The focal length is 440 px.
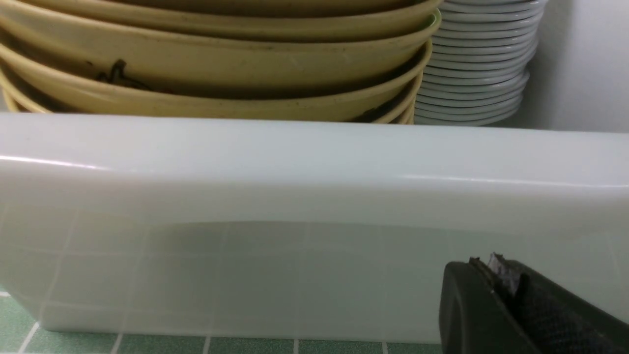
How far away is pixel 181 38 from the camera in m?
0.139

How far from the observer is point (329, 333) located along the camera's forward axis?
0.770 ft

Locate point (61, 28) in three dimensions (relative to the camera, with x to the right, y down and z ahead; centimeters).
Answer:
(-8.3, -5.0, 14.5)

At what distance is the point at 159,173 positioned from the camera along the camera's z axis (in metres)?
0.131

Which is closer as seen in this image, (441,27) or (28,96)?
(28,96)

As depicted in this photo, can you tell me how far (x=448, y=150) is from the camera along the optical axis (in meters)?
0.138

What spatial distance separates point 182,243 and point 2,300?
170 millimetres

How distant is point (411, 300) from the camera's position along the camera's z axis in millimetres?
201

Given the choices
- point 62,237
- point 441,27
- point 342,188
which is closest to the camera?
point 342,188

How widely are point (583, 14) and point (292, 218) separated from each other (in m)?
0.307

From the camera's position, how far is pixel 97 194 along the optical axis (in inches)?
5.33

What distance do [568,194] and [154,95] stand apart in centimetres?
13.4

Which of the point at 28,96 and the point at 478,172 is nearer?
the point at 478,172

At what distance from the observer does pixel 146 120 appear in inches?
5.75

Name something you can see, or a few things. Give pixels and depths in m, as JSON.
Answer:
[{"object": "white box", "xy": [314, 162], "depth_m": 0.132}]

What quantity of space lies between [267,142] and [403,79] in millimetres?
81

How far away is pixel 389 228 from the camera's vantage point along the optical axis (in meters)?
0.151

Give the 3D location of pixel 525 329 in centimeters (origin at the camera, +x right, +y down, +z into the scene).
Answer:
(4.1, 2.9, 8.9)
